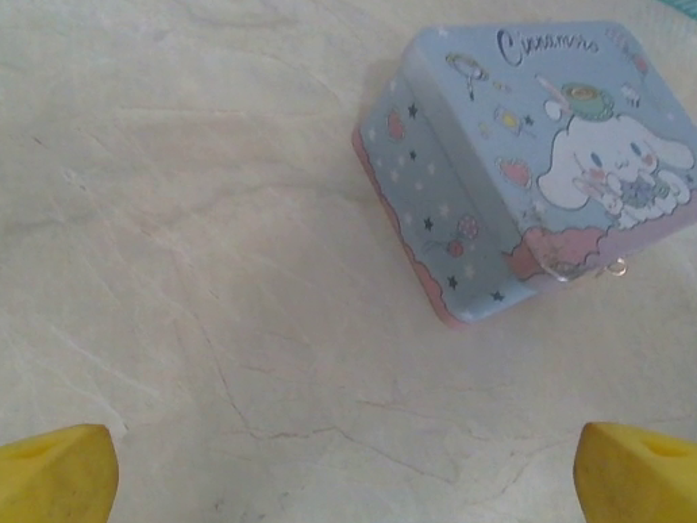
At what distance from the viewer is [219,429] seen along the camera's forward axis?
0.20m

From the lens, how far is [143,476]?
188mm

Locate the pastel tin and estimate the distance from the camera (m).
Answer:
[551,170], 0.232 m

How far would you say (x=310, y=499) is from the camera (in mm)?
208

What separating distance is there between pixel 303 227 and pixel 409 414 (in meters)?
0.10

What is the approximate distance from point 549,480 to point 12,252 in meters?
0.26

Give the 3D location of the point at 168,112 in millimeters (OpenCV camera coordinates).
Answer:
(-87, -72, 252)

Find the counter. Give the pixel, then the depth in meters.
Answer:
(119,197), 0.225 meters

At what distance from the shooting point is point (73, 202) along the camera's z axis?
0.22m

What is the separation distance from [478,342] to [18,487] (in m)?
0.23

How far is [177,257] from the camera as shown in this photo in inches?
8.88

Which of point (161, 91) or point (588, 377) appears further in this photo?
point (588, 377)

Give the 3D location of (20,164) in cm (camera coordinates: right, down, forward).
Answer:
(-13.5, -4.0, 21.4)

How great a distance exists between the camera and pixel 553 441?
0.873 feet

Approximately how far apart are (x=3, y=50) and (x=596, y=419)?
341mm

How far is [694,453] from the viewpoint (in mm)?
78

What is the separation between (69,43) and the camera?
0.805 feet

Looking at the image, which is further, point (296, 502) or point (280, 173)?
point (280, 173)
